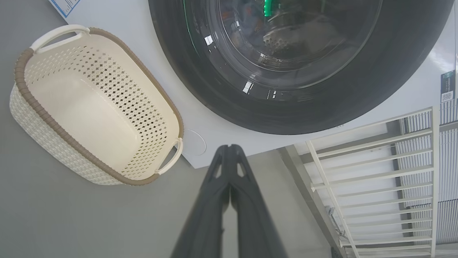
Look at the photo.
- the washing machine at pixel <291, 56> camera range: 0.410 meters
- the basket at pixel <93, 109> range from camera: 0.461 meters
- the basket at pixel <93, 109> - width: 0.289 meters
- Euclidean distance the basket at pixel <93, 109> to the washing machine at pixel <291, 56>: 0.459 meters
